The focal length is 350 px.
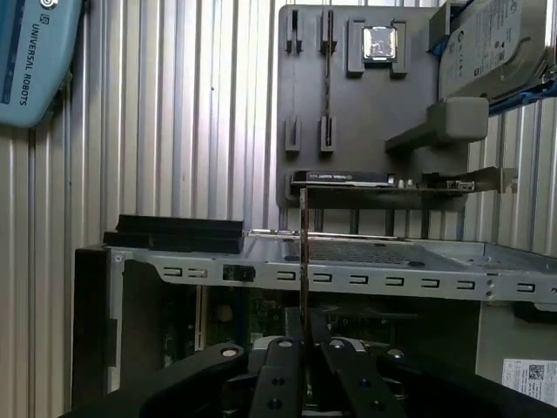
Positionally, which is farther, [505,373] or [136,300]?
[136,300]

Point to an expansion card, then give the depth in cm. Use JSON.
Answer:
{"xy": [348, 178], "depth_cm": 29.8}

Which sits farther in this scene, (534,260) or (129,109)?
(129,109)

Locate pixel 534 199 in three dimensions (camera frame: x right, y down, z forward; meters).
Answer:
(0.283, -0.014, 0.376)

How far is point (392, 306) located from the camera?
22.9cm

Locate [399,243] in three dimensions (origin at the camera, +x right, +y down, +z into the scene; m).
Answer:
(0.117, 0.030, 0.334)

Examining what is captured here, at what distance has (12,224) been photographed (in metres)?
0.374

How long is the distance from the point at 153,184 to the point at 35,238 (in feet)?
0.476

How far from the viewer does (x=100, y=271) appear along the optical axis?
0.686 ft

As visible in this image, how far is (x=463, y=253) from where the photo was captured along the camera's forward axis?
371 mm

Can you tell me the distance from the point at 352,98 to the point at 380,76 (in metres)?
0.039

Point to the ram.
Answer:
(304, 252)

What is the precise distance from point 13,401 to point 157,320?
201 millimetres

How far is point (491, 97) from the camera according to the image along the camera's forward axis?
275 mm

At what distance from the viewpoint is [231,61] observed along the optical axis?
36.8cm

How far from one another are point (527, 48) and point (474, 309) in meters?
0.185

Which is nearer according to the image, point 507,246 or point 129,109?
point 507,246

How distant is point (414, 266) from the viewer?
8.60 inches

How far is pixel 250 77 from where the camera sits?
14.52 inches
